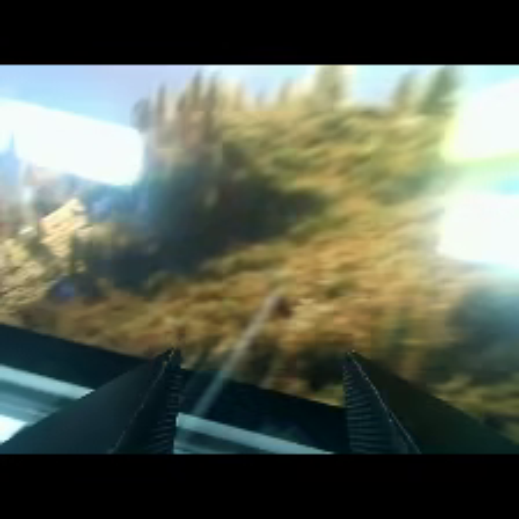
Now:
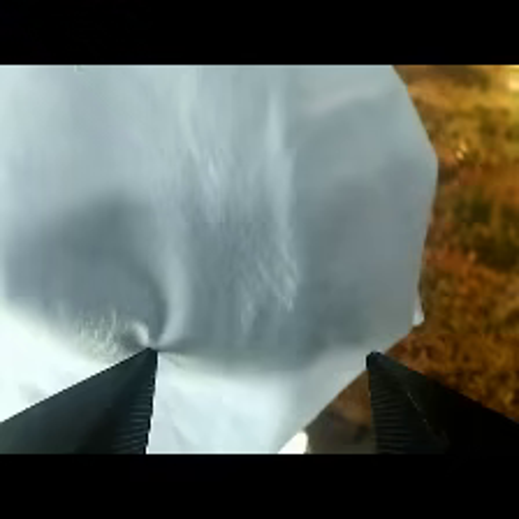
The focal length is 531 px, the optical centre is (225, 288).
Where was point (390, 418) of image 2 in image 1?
on the gripper
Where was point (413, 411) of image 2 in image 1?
on the gripper
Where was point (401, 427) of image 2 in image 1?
on the gripper
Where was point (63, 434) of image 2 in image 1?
on the gripper
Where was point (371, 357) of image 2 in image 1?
on the gripper
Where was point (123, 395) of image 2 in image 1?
on the gripper
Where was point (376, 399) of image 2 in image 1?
on the gripper
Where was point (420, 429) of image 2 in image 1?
on the gripper
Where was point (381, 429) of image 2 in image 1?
on the gripper
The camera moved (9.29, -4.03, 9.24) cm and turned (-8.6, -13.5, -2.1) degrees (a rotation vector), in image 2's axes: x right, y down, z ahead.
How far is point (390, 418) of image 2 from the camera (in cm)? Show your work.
In image 1: it moves with the camera, so can't triangulate
Estimated depth ~ 14.5 cm
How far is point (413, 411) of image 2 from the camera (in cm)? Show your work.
In image 1: it moves with the camera, so can't triangulate
Estimated depth ~ 13.0 cm
